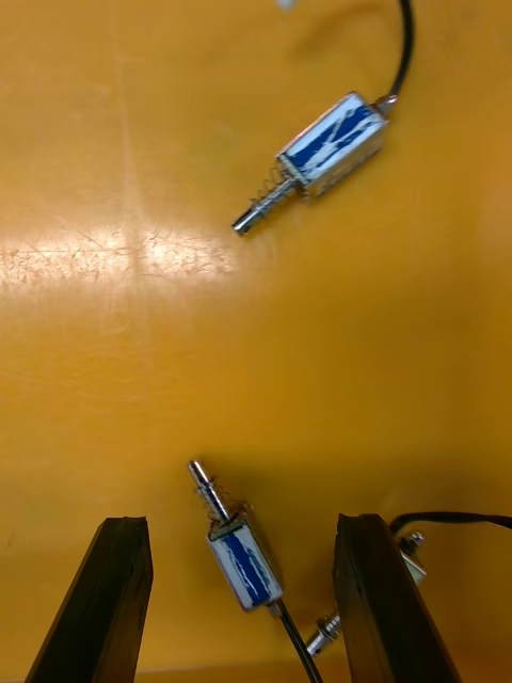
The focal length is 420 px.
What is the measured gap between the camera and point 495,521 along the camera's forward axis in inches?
6.02

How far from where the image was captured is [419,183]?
13.9 centimetres

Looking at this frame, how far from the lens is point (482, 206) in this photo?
0.140 meters

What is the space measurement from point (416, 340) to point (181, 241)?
0.087 m

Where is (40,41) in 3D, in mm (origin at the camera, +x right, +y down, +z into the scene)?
(-66, -93, 133)

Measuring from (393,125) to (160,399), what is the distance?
121mm

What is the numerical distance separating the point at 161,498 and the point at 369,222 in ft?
0.398

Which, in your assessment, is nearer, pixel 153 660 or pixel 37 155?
pixel 37 155

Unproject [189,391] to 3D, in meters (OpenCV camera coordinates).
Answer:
(-0.020, 0.021, 0.146)

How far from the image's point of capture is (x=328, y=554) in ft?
0.506

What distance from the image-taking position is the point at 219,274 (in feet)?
0.465

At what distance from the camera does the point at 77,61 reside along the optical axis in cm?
13.4

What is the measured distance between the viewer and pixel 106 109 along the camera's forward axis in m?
0.136

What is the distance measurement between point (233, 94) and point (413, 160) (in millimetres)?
63

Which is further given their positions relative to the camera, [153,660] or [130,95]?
[153,660]

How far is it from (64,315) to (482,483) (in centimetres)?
16.1

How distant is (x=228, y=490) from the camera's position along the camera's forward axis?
0.151 meters

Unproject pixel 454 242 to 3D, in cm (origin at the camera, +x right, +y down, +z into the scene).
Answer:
(7.1, -3.0, 14.1)

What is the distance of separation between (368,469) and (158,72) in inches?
6.01

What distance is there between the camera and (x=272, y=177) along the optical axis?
138 mm
